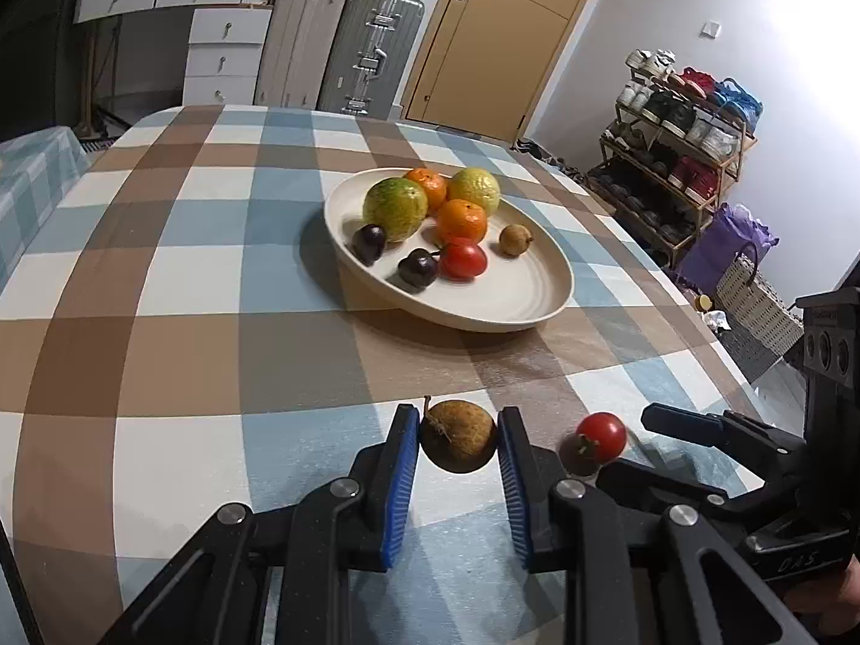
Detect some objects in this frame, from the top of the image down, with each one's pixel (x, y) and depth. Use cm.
wooden shoe rack: [728, 171], 125.0 cm
orange tangerine: [434, 184], 30.4 cm
green orange citrus fruit: [398, 206], 24.1 cm
orange tangerine: [456, 218], 28.2 cm
purple bag: [731, 230], 112.6 cm
dark purple grape: [369, 241], 23.4 cm
red cherry tomato: [460, 258], 25.7 cm
dark purple grape: [419, 269], 23.6 cm
white plate: [527, 290], 29.5 cm
red cherry tomato: [602, 437], 18.3 cm

